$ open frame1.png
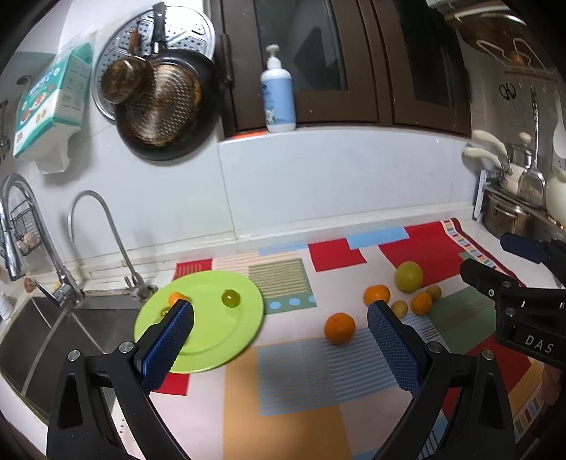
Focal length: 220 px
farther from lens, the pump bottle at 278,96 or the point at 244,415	The pump bottle at 278,96.
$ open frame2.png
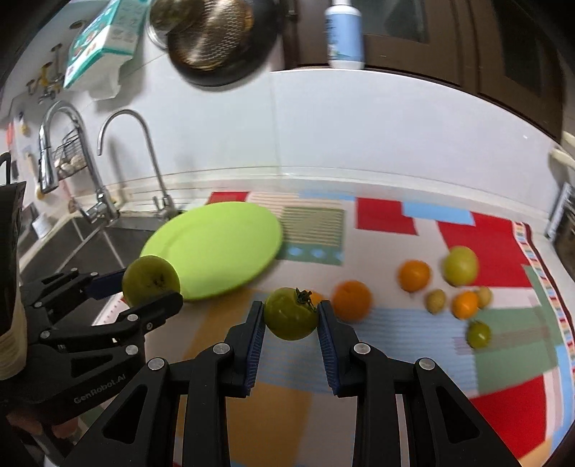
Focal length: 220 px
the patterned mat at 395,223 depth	33.5 centimeters.
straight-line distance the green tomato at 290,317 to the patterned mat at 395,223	29.9 centimeters.
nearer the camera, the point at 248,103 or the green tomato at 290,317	The green tomato at 290,317.
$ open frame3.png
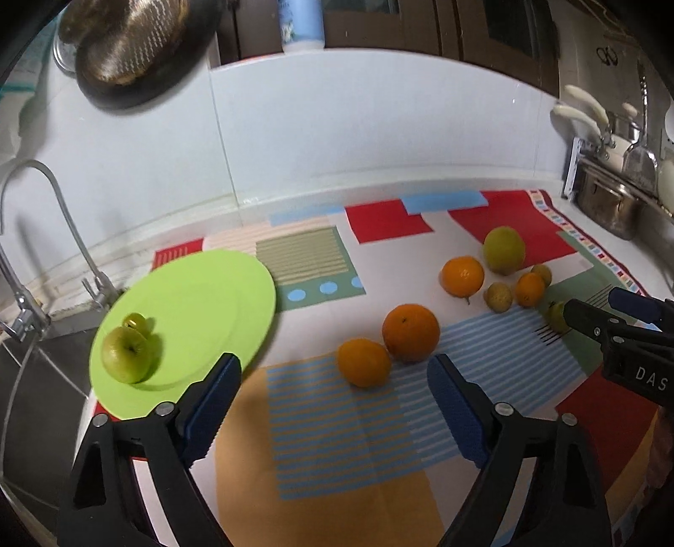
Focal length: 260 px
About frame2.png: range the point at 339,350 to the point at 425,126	38.7 centimeters.
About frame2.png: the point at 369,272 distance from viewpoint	26.0 centimeters.
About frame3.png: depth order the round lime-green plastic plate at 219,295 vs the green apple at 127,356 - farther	The round lime-green plastic plate.
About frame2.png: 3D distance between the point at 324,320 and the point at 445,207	39.3 centimeters.
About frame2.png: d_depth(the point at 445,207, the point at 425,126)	5.9 centimeters.
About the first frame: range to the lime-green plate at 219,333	28.5 centimeters.
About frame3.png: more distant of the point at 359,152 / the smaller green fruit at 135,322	The point at 359,152.
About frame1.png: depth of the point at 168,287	36.6 centimeters.
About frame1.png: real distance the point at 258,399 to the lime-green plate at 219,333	11.8 centimeters.
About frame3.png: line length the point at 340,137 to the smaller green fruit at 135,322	33.5 centimeters.
